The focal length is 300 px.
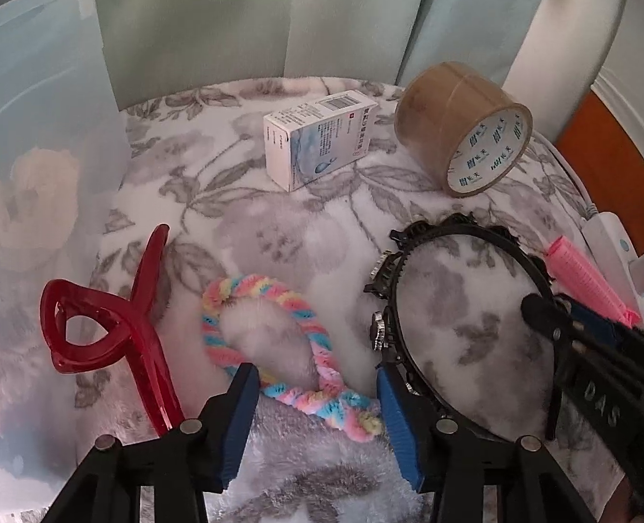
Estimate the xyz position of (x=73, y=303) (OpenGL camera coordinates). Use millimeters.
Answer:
(-101, -14, -89)

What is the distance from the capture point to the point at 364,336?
134 millimetres

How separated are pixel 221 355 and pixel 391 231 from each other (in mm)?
110

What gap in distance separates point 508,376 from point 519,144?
0.525 ft

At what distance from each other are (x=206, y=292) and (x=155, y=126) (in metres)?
0.196

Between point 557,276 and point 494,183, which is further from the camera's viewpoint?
point 494,183

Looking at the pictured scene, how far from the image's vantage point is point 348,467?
0.101m

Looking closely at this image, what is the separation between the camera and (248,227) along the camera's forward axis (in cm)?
16.5

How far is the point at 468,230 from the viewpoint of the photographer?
167 mm

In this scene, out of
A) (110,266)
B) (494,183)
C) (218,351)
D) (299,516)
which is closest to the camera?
(299,516)

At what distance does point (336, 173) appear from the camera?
19.3 cm

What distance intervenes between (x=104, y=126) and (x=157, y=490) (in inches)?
8.57

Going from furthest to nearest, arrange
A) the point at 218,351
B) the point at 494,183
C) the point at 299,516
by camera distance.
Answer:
the point at 494,183 > the point at 218,351 > the point at 299,516

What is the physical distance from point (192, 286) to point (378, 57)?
0.254m

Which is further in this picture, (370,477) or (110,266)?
(110,266)

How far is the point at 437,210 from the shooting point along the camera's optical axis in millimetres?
182

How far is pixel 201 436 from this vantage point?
6.7 centimetres

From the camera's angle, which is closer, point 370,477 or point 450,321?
point 370,477

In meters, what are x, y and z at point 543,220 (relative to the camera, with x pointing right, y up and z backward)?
(0.181, 0.039, -0.193)

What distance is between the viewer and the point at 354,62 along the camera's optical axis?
0.235m

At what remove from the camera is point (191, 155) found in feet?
0.658

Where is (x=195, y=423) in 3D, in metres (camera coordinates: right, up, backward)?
(-0.038, -0.047, -0.072)

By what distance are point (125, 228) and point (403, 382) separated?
182mm
